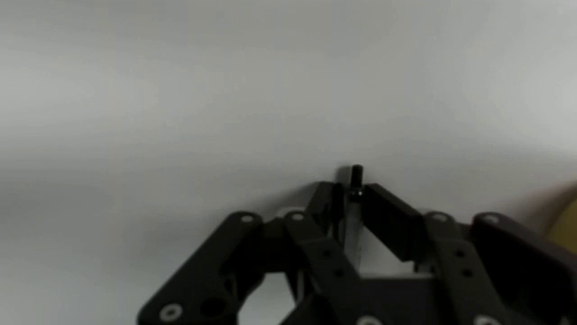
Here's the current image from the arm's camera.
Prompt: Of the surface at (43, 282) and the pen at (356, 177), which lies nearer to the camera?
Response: the pen at (356, 177)

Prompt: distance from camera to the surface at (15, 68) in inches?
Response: 6.0 inches

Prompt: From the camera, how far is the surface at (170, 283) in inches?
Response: 3.6 inches

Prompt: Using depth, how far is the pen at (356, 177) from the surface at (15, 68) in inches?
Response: 6.6 inches

